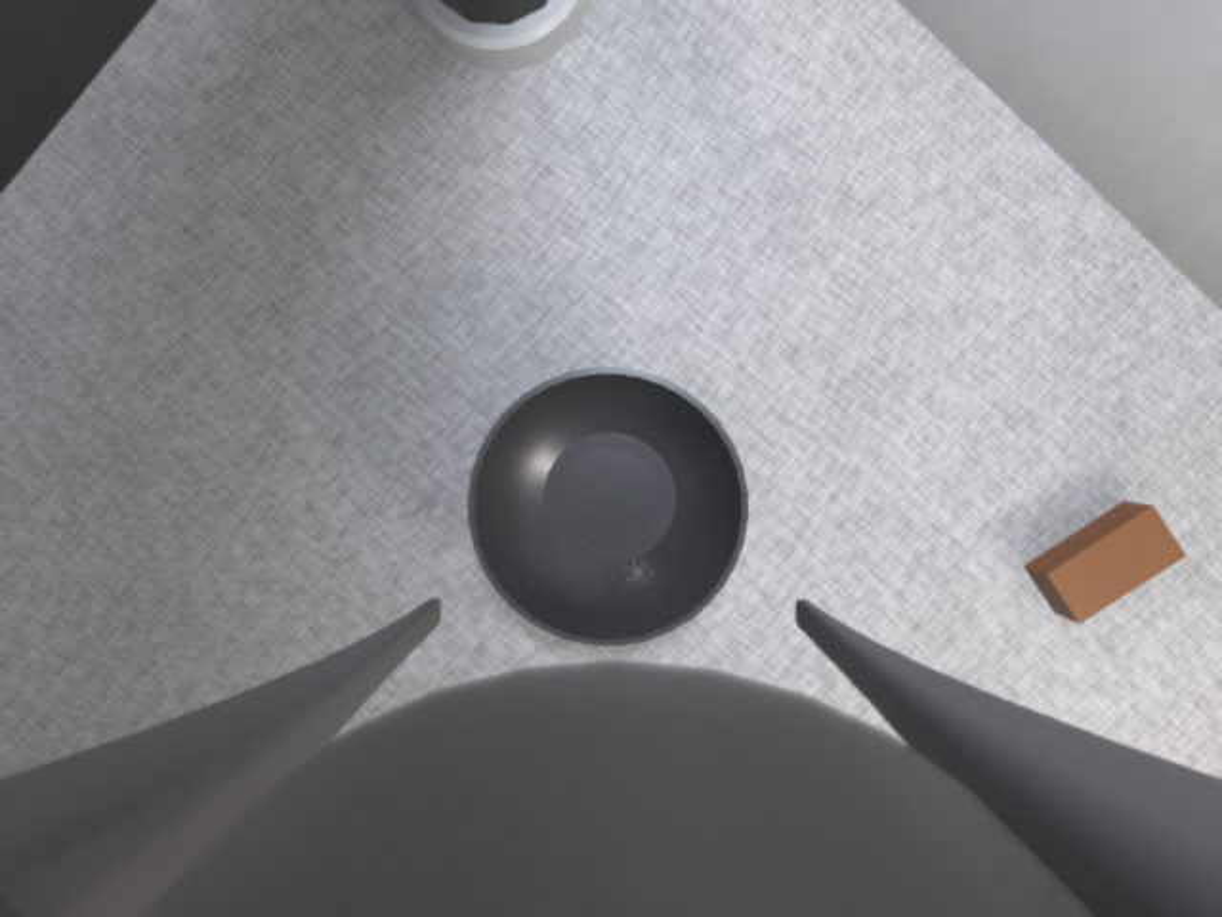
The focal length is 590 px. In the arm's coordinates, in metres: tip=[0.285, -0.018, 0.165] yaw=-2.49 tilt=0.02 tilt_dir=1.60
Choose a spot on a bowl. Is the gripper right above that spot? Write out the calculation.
Bowl: at (608, 507)
Going straight down, the gripper lands at: (621, 520)
Offset right in the picture: about -0.007 m
Offset up in the picture: about 0.006 m
Picture right, in the arm's axes = (cos(yaw), sin(yaw)) = (cos(-2.49), sin(-2.49)) = (-0.795, -0.606)
Picture up, in the arm's axes = (-sin(yaw), cos(yaw)) = (0.606, -0.795)
Move = offset right * picture right + offset up * picture up = -0.007 * (-0.795, -0.606) + 0.006 * (0.606, -0.795) = (0.009, -0.001) m
Goal = tip + move = (0.285, -0.018) + (0.009, -0.001) = (0.294, -0.019) m
Length of the move = sqrt(0.009^2 + (-0.001)^2) = 0.009 m
Lined up (within 0.02 m)? 0.009 < 0.02, so yes
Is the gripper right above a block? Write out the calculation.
Block: at (1104, 560)
Going straight down, the gripper lands at: (621, 520)
Offset right in the picture: about 0.235 m
Offset up in the picture: about -0.017 m
Picture right, in the arm's axes = (cos(yaw), sin(yaw)) = (cos(-2.49), sin(-2.49)) = (-0.795, -0.606)
Picture up, in the arm's axes = (-sin(yaw), cos(yaw)) = (0.606, -0.795)
Move = offset right * picture right + offset up * picture up = 0.235 * (-0.795, -0.606) + (-0.017) * (0.606, -0.795) = (-0.197, -0.129) m
Goal = tip + move = (0.285, -0.018) + (-0.197, -0.129) = (0.088, -0.147) m
Length of the move = sqrt((-0.197)^2 + (-0.129)^2) = 0.235 m
Lined up (within 0.02 m)? 0.235 >= 0.02, so no
